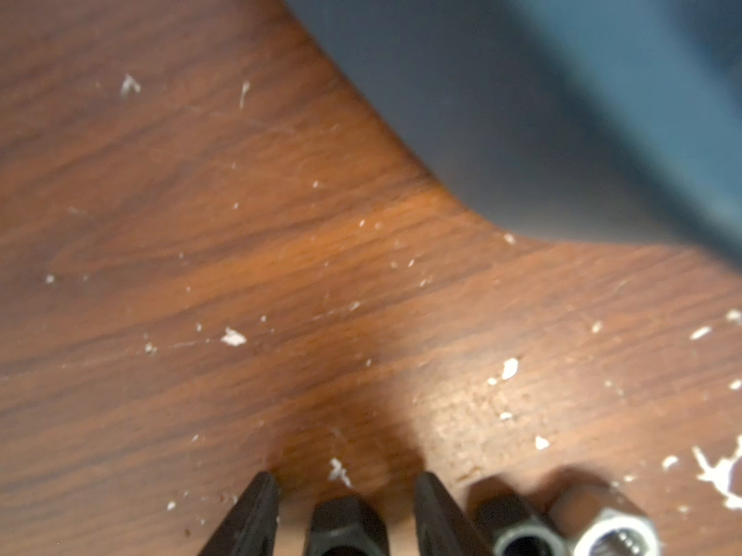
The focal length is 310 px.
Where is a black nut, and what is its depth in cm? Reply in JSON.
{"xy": [346, 527], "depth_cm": 8.5}
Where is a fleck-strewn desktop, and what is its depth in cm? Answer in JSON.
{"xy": [88, 240], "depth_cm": 8.5}
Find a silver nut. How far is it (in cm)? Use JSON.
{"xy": [613, 529], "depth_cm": 8.9}
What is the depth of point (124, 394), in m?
0.091
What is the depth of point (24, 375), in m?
0.090
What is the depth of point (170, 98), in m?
0.081
